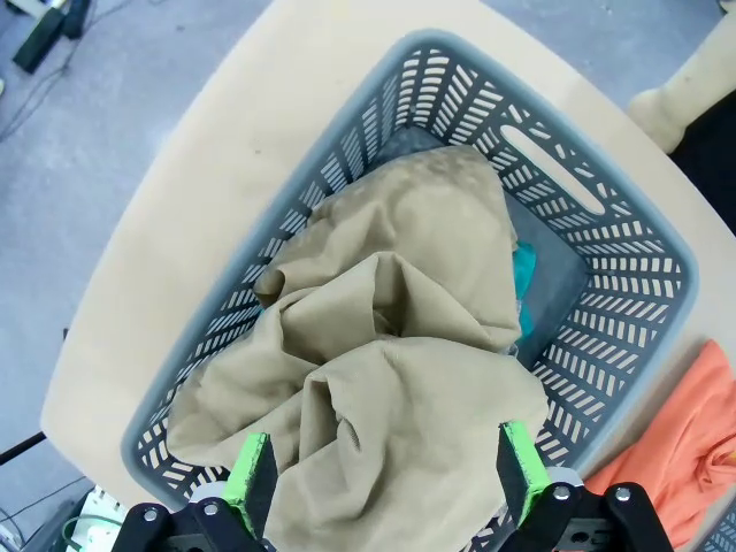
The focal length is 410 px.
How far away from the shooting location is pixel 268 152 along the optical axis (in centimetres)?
30.8

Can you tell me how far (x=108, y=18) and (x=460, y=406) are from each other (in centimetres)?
172.2

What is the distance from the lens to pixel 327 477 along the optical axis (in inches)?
6.60

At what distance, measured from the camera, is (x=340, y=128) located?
18.6 cm

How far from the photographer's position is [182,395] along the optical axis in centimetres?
21.9

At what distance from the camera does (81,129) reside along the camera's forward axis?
111.2 centimetres

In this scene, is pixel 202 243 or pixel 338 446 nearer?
pixel 338 446

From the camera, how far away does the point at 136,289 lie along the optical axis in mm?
319

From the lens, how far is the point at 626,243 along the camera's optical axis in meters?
0.237

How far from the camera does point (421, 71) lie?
0.215 m

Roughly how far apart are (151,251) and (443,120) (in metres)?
0.255

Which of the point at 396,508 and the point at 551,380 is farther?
the point at 551,380

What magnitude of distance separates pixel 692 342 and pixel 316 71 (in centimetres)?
43.2

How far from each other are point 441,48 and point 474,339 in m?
0.156

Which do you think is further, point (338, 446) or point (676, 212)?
point (676, 212)

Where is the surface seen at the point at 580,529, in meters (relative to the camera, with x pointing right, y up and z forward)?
(0.048, -0.055, 0.077)

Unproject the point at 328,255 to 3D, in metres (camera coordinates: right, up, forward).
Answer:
(-0.023, 0.020, 0.212)
